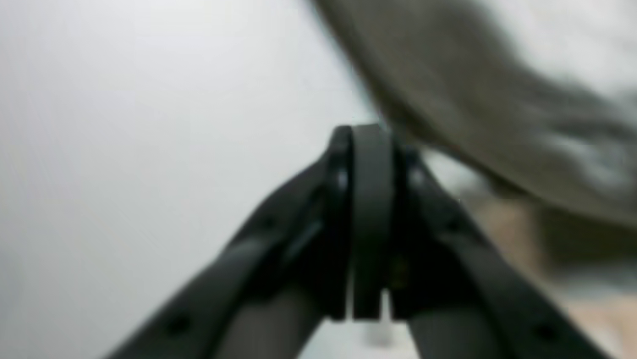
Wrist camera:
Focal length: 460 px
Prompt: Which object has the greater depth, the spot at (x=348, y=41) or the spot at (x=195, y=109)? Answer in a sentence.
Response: The spot at (x=348, y=41) is further away.

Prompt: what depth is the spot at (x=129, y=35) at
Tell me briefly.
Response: Close to 17.2 cm.

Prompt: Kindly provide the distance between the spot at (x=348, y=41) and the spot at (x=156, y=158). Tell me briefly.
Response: Approximately 10.1 cm.

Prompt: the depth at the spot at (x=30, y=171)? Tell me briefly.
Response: Estimated at 15.9 cm.

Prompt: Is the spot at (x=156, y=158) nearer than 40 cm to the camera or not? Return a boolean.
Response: True

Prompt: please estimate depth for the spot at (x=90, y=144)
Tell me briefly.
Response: Close to 16.6 cm.

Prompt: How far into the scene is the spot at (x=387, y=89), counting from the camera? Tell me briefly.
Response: 22.5 cm, roughly.

